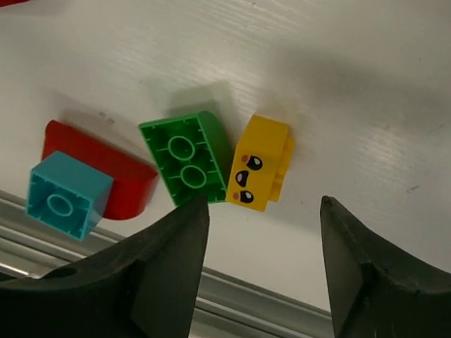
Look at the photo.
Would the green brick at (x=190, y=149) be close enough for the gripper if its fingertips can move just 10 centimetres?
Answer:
yes
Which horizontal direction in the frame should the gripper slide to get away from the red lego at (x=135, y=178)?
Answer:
right
